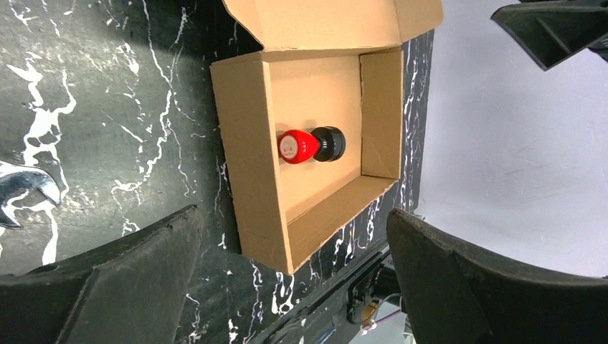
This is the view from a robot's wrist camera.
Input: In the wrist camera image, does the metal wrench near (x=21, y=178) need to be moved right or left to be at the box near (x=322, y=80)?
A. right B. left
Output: A
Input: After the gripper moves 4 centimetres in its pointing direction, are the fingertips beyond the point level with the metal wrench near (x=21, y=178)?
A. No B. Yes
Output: B
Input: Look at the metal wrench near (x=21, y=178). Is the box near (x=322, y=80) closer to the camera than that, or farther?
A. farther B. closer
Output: A
